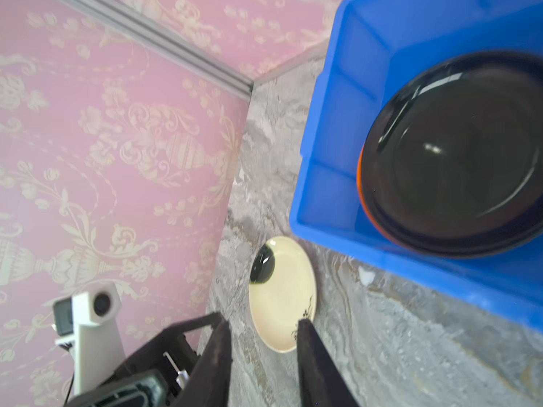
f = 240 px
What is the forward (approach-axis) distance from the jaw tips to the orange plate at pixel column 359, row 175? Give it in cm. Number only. 19.1
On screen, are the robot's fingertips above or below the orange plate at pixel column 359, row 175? below
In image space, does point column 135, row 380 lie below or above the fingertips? below
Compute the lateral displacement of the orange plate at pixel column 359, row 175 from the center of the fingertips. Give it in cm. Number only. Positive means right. +10.7
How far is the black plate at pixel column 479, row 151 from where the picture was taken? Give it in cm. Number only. 19.6
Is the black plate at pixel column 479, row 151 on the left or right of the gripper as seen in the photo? right
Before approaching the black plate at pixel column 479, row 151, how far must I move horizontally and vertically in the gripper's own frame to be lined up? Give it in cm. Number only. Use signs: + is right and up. (+17.3, +3.0)
